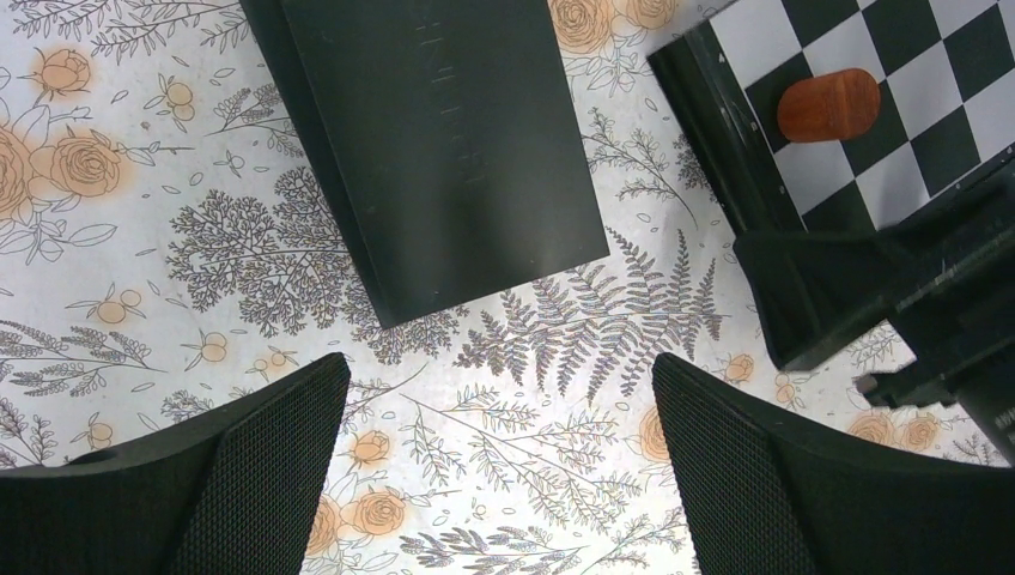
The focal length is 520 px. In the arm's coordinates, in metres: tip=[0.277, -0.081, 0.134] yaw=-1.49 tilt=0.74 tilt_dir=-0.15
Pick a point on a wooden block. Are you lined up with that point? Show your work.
Wooden block: at (830, 104)
Spot straight below the gripper: (469, 310)
Offset right in the image ≈ 0.154 m
Offset up in the image ≈ 0.089 m
Image right, in the arm's axes = (cos(yaw), sin(yaw)) = (cos(-1.49), sin(-1.49)) = (0.081, -0.997)
Image up, in the arm's axes = (-sin(yaw), cos(yaw)) = (0.997, 0.081)
Move = offset right * image right + offset up * image up = 0.154 * (0.081, -0.997) + 0.089 * (0.997, 0.081) = (0.101, -0.146) m
New position = tip + move = (0.277, -0.081) + (0.101, -0.146) = (0.378, -0.227) m
Distance to move = sqrt(0.101^2 + (-0.146)^2) = 0.178 m
Lined up (within 0.02 m)? 0.178 >= 0.02, so no
